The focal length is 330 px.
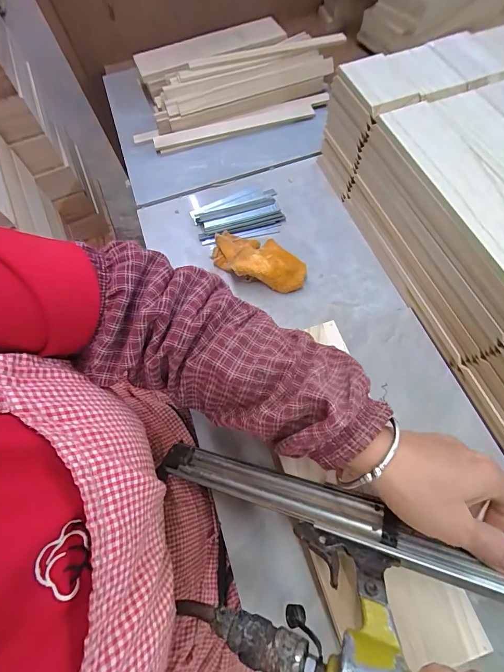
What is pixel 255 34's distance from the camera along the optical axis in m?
0.64

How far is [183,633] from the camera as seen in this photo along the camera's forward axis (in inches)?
11.40

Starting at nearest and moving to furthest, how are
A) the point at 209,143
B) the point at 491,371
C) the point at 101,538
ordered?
the point at 101,538 → the point at 491,371 → the point at 209,143

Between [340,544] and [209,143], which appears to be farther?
[209,143]

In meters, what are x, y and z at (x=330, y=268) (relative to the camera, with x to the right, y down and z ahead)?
(0.109, -0.094, 0.456)

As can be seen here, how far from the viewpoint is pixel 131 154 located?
1.987 ft

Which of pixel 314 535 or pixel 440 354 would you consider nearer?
pixel 314 535

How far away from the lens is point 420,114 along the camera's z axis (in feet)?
1.14

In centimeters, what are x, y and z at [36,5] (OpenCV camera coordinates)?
(-41.7, -63.7, 63.6)

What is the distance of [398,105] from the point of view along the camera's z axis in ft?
1.19

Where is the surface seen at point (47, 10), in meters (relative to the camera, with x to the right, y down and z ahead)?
(-0.392, -0.624, 0.632)

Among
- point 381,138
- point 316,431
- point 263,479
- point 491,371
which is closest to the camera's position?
point 316,431

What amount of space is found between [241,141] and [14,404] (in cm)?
57.2

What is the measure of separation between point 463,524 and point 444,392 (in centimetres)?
20.5

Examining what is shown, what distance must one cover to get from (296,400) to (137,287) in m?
0.13

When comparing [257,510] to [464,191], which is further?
[257,510]

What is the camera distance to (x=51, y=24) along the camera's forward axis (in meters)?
0.67

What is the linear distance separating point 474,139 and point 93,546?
449mm

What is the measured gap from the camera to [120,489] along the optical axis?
6.85 inches

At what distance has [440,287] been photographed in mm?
359

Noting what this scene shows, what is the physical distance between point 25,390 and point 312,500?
0.691ft

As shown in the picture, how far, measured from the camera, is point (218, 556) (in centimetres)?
34.3

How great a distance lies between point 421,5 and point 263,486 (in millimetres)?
785
